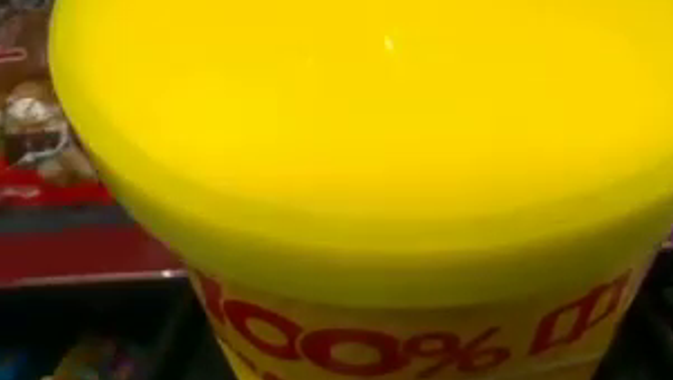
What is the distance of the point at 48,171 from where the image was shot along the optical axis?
0.550 m

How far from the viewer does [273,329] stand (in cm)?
6.3

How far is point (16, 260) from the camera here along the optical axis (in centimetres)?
53.9

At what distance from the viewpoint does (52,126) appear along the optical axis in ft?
1.814

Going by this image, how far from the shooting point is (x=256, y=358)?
7.0cm

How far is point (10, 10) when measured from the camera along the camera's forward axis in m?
0.608

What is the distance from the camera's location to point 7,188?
557 millimetres
